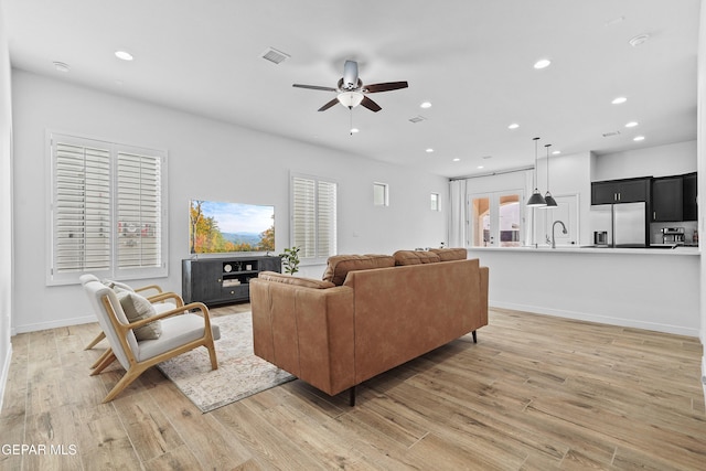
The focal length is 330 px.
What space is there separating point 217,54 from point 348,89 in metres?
1.40

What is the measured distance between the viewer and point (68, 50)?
3363 mm

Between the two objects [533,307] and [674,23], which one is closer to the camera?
[674,23]

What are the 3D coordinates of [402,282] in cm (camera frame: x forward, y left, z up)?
(252, -37, -36)

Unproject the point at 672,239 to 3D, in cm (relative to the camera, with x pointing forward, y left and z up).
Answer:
(645, -624, -9)

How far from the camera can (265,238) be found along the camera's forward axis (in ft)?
19.1

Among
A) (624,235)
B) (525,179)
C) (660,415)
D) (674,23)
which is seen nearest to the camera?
(660,415)

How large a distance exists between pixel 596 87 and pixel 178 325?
5.40 m

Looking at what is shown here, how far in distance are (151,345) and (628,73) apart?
217 inches

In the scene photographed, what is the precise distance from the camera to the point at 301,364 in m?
2.22

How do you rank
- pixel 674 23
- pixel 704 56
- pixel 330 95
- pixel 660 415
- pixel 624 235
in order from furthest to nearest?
pixel 624 235, pixel 330 95, pixel 674 23, pixel 704 56, pixel 660 415

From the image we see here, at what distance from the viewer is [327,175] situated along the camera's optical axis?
6.94 meters

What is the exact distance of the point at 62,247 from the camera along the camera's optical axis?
4.01 m

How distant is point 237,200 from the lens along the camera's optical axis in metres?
5.58

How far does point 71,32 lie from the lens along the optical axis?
307 centimetres

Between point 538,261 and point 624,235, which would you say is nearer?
point 538,261

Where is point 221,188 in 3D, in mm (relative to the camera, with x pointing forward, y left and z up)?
(5379, 2149, 773)

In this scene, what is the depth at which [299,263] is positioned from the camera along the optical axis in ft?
20.8

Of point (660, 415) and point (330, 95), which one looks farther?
point (330, 95)

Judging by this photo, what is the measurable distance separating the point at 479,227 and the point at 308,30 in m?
8.01

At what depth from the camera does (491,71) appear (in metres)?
3.76

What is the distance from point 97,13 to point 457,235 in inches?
360

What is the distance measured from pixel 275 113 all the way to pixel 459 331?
3.99 metres
